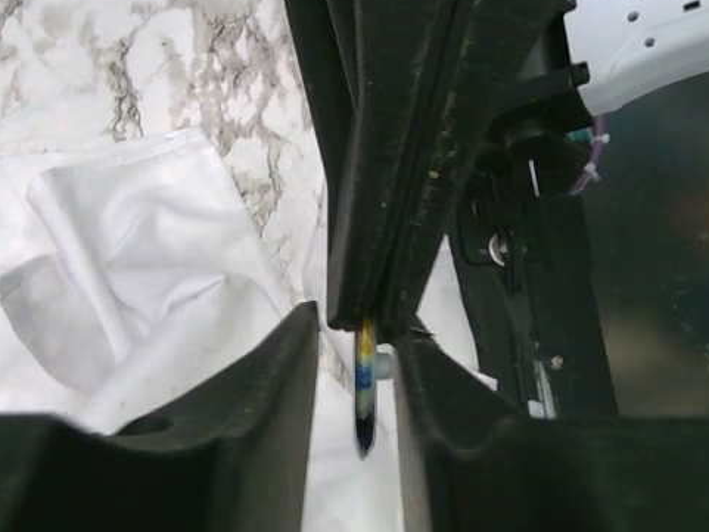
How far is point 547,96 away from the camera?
33.6cm

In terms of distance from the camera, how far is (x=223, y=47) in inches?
17.98

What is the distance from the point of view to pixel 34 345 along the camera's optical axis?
30.4 centimetres

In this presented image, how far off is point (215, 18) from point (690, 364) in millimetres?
484

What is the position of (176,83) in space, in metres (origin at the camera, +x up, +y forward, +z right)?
(0.141, 0.443, -0.137)

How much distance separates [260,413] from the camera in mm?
86

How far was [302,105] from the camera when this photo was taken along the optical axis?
0.459m

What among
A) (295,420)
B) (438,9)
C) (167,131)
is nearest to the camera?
(438,9)

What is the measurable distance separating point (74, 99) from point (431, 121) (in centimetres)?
41.9

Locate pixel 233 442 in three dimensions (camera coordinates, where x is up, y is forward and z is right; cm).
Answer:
(-2.1, 7.2, -1.5)

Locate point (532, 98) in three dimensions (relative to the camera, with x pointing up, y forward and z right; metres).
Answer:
(0.101, 0.340, 0.108)

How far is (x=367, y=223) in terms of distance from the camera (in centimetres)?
9.0

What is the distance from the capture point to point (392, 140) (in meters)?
0.083

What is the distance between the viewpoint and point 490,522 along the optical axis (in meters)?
0.047

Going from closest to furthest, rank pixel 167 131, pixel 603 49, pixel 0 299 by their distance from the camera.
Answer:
pixel 0 299 → pixel 603 49 → pixel 167 131

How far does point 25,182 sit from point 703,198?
1.828ft

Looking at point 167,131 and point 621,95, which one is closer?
point 621,95

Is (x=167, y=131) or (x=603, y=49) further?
(x=167, y=131)

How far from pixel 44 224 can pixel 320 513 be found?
0.242m

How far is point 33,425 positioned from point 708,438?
0.135 ft

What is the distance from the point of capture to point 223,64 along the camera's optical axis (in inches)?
17.87

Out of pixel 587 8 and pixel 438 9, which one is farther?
pixel 587 8

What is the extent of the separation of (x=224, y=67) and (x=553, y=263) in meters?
0.308
